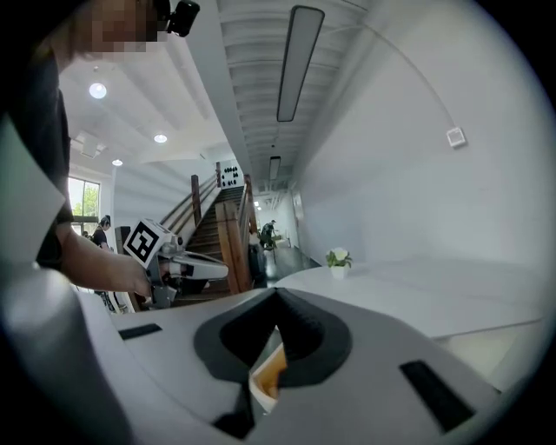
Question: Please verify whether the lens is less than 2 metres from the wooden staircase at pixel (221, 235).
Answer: Yes.

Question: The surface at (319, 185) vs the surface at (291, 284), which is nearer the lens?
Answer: The surface at (291, 284).

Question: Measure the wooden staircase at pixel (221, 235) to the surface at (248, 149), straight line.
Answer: 2.08 metres.

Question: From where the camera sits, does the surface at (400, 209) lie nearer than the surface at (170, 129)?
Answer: Yes.

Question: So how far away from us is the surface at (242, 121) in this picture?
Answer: 1.62 metres.

